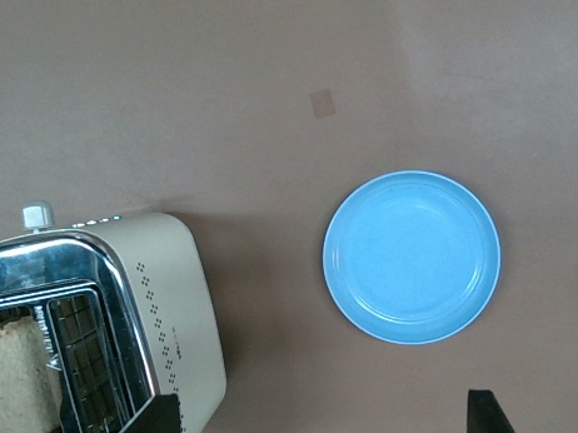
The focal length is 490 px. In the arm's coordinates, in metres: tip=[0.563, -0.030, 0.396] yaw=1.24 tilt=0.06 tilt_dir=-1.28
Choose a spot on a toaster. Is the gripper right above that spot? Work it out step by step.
Toaster: pixel (113, 289)
Going straight down, the gripper lands at: (365, 231)
Offset right in the image ≈ -0.201 m
Offset up in the image ≈ -0.020 m
Image right, in the arm's axes = (cos(yaw), sin(yaw)) = (cos(1.24), sin(1.24)) = (0.325, 0.946)
Image up, in the arm's axes = (-sin(yaw), cos(yaw)) = (-0.946, 0.325)
Move = offset right × image right + offset up × image up = -0.201 × (0.325, 0.946) + (-0.020) × (-0.946, 0.325) = (-0.046, -0.197) m
Target = tip + move = (0.563, -0.030) + (-0.046, -0.197) = (0.517, -0.227) m
Length of the move = √((-0.046)² + (-0.197)²) = 0.202 m
Lined up (within 0.02 m)? 0.202 ≥ 0.02, so no
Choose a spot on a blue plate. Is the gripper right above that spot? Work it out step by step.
Blue plate: pixel (410, 245)
Going straight down, the gripper lands at: (365, 231)
Offset right in the image ≈ 0.051 m
Offset up in the image ≈ -0.017 m
Image right, in the arm's axes = (cos(yaw), sin(yaw)) = (cos(1.24), sin(1.24)) = (0.325, 0.946)
Image up, in the arm's axes = (-sin(yaw), cos(yaw)) = (-0.946, 0.325)
Move = offset right × image right + offset up × image up = 0.051 × (0.325, 0.946) + (-0.017) × (-0.946, 0.325) = (0.033, 0.043) m
Target = tip + move = (0.563, -0.030) + (0.033, 0.043) = (0.596, 0.013) m
Length of the move = √(0.033² + 0.043²) = 0.054 m
Lined up (within 0.02 m)? 0.054 ≥ 0.02, so no
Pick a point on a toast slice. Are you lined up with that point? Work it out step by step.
Toast slice: pixel (8, 394)
Going straight down, the gripper lands at: (365, 231)
Offset right in the image ≈ -0.282 m
Offset up in the image ≈ -0.101 m
Image right, in the arm's axes = (cos(yaw), sin(yaw)) = (cos(1.24), sin(1.24)) = (0.325, 0.946)
Image up, in the arm's axes = (-sin(yaw), cos(yaw)) = (-0.946, 0.325)
Move = offset right × image right + offset up × image up = -0.282 × (0.325, 0.946) + (-0.101) × (-0.946, 0.325) = (0.004, -0.300) m
Target = tip + move = (0.563, -0.030) + (0.004, -0.300) = (0.567, -0.330) m
Length of the move = √(0.004² + (-0.300)²) = 0.300 m
Lined up (within 0.02 m)? 0.300 ≥ 0.02, so no
